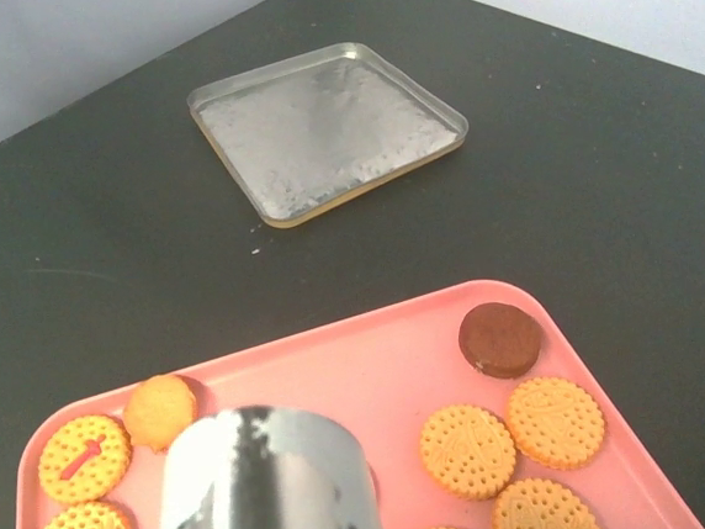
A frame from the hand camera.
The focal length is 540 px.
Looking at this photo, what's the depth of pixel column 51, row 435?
278 mm
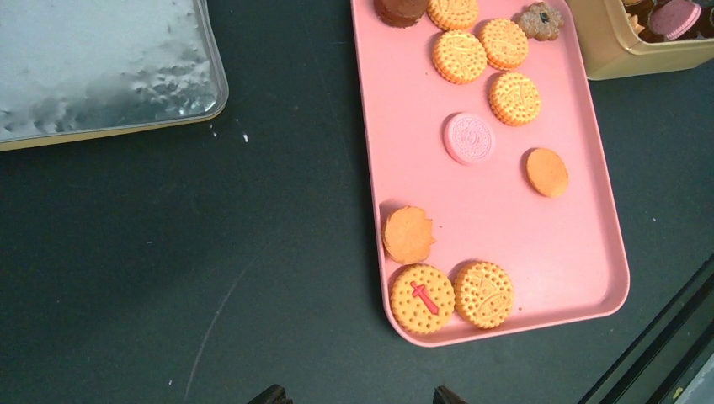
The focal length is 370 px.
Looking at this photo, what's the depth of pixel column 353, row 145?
277 mm
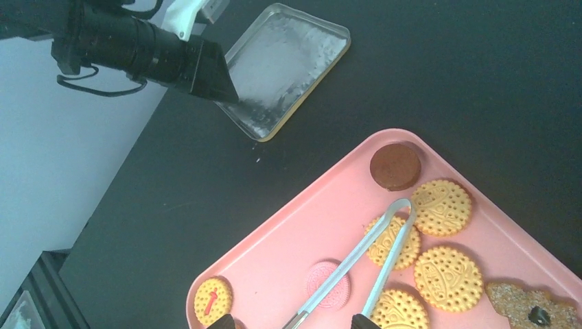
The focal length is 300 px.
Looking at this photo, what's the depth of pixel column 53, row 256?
528 mm
